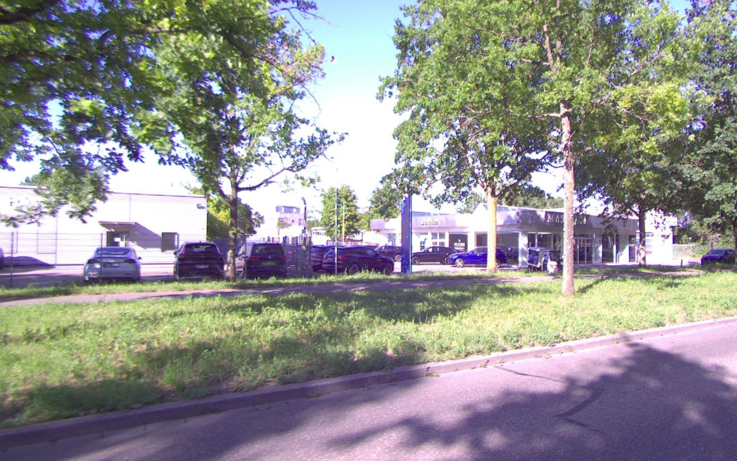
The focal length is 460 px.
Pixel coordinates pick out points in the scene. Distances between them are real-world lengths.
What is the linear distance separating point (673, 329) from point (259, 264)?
15.4 metres

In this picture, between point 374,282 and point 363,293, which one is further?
point 374,282

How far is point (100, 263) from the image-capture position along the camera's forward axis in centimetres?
1720

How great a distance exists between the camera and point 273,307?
896 centimetres

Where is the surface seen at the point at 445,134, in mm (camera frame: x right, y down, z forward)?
(3488, -4173, 20510)

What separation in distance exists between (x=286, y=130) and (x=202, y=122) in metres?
11.4

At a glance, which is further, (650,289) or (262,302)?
(650,289)

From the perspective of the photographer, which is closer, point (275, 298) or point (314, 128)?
point (275, 298)

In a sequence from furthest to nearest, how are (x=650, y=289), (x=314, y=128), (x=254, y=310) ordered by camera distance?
1. (x=314, y=128)
2. (x=650, y=289)
3. (x=254, y=310)

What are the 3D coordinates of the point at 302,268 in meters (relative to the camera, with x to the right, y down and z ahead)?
(-2.86, 1.60, 20.07)

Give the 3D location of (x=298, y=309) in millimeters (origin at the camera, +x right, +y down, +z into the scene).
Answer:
(-1374, 1484, 9026)

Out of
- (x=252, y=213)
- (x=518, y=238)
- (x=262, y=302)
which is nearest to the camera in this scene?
(x=262, y=302)

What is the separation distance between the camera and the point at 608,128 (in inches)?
551

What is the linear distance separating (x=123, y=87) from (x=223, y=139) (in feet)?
3.68

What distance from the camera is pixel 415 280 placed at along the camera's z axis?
48.5 feet

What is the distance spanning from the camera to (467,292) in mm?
11678

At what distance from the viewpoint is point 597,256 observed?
44052 mm

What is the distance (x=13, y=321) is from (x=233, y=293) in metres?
4.25

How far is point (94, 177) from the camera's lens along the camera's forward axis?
4983mm

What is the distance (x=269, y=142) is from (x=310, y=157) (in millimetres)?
1798

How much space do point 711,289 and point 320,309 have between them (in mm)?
11205

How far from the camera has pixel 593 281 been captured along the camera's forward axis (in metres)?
14.4

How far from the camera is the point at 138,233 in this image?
30.5 meters
